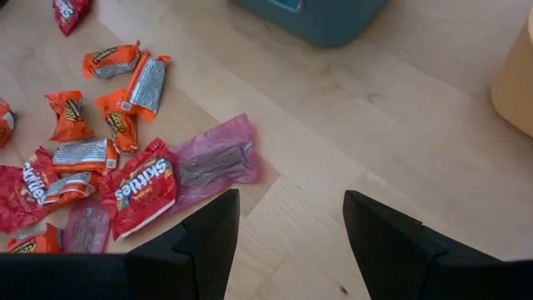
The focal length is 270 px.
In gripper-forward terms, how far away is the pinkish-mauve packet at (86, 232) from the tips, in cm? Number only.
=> 11.8
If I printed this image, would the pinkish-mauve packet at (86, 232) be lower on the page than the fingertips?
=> yes
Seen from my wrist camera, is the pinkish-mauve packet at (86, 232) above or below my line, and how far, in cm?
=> down 10.8
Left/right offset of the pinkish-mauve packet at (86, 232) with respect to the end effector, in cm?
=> left 18.7
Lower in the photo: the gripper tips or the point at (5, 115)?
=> the gripper tips
